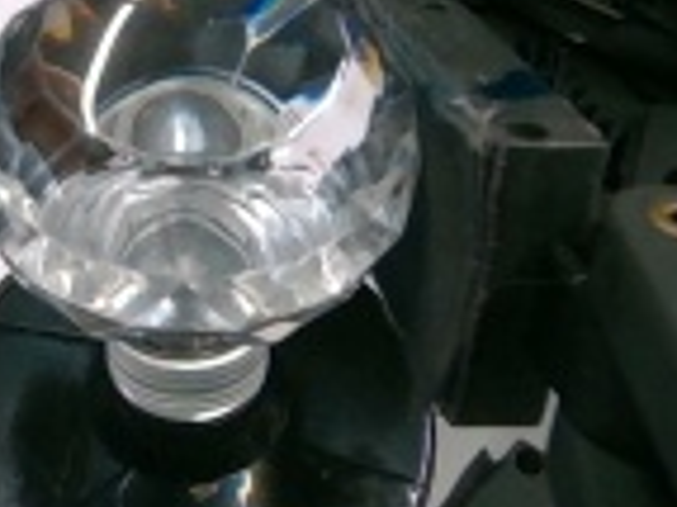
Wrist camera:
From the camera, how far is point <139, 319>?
It's roughly 8.4cm from the lens.
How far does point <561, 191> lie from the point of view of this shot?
That's 8.5cm.
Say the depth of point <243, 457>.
I'd estimate 11.0cm.
